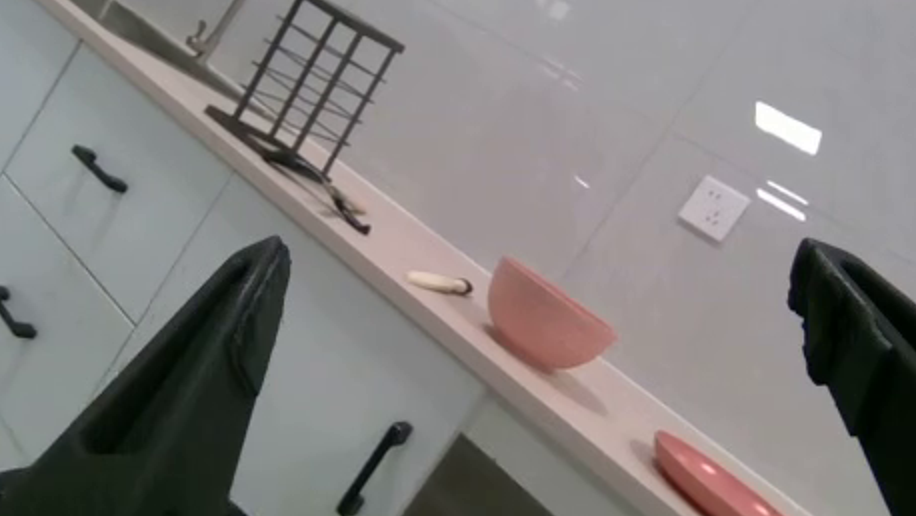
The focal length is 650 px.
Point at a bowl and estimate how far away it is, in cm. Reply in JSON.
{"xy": [549, 315], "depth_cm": 60.6}
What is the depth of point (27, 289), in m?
0.849
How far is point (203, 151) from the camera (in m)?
0.754
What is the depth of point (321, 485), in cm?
60.6
